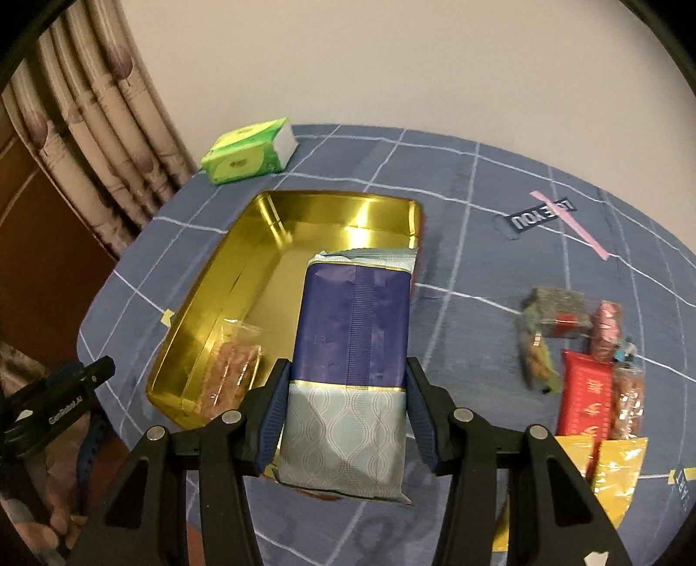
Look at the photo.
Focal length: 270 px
Input: Which is nearer to us in this shot, pixel <529, 249> or pixel <424, 385>? Use a full sentence.
Output: Of pixel <529, 249> and pixel <424, 385>, the one in front from the camera's view is pixel <424, 385>.
Input: If you measured straight from pixel <451, 111> to pixel <255, 178> with a ruler, what would you get? (Unit: inches) Use a full sentence.
Output: Pixel <255, 178> lies at a distance from pixel <451, 111> of about 13.2 inches.
Input: Give me the range from the camera to pixel <451, 111>. (Unit: inches) Use a full sentence.
Output: The distance between the lens and pixel <451, 111> is 13.2 inches.
Input: How far is pixel <424, 385> located from pixel <513, 141>? (Unit: inches) Use a full sentence.
Output: The distance from pixel <424, 385> to pixel <513, 141> is 17.0 inches.
